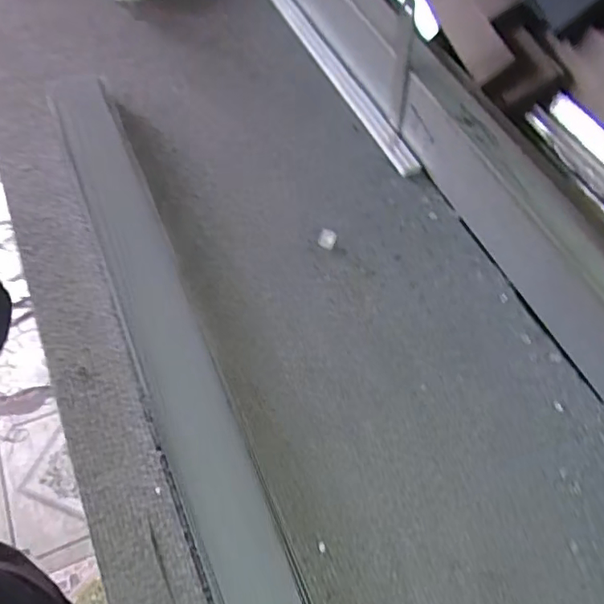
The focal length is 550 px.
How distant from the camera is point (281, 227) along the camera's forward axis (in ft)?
1.800

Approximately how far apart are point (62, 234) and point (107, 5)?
42.6cm

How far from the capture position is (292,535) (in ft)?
1.291

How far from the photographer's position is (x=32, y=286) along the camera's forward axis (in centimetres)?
49.8

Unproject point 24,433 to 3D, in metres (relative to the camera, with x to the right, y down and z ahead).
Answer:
(-0.731, 0.346, 1.455)

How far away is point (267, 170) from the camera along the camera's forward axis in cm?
60.2

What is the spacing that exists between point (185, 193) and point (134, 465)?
0.285 meters

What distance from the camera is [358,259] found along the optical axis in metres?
0.535

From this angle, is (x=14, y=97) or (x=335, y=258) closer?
(x=335, y=258)

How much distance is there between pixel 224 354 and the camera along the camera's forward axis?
469mm

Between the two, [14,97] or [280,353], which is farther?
[14,97]

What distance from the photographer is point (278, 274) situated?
0.521m

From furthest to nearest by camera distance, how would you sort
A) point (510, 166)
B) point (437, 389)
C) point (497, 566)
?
1. point (510, 166)
2. point (437, 389)
3. point (497, 566)

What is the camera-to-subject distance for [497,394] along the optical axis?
0.464 meters

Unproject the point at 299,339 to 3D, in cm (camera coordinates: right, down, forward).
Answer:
(-0.2, 3.3, 48.4)

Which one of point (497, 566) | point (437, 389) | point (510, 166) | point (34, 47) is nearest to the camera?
point (497, 566)

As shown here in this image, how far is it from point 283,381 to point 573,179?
1.099 feet

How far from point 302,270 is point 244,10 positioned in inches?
15.94

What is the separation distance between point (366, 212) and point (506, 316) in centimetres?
17.1

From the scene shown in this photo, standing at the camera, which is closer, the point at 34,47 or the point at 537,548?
the point at 537,548

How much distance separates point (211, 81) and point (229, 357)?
0.408 m

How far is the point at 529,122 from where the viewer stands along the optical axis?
573mm

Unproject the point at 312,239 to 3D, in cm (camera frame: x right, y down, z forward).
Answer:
(1.0, -6.1, 54.1)
